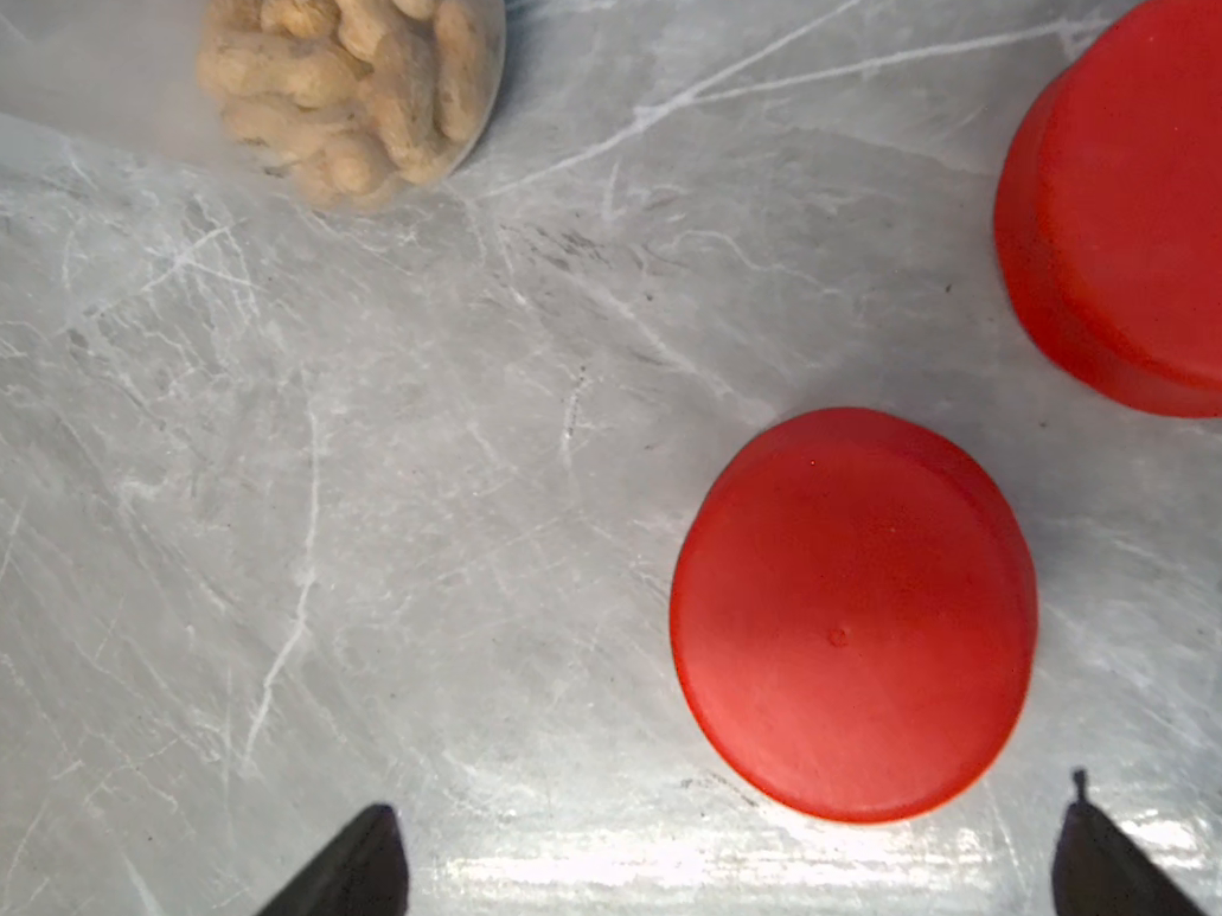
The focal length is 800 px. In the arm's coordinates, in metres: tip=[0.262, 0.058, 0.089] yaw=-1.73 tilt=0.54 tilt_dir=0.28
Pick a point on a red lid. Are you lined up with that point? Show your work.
Red lid: at (852, 615)
Where the gripper would land: (800, 707)
Gap right in the image ≈ 0.010 m
Gap up in the image ≈ 0.016 m
Image right, in the arm's axes = (cos(yaw), sin(yaw)) = (cos(-1.73), sin(-1.73)) = (-0.159, -0.987)
Image up, in the arm's axes = (-sin(yaw), cos(yaw)) = (0.987, -0.159)
Move = gap right · image right + gap up · image up = 0.010 · (-0.159, -0.987) + 0.016 · (0.987, -0.159) = (0.014, -0.012) m
New position = tip + move = (0.262, 0.058) + (0.014, -0.012) = (0.276, 0.046) m
Distance to move = √(0.014² + (-0.012)²) = 0.018 m
Lined up (within 0.02 m)? 0.018 < 0.02, so yes
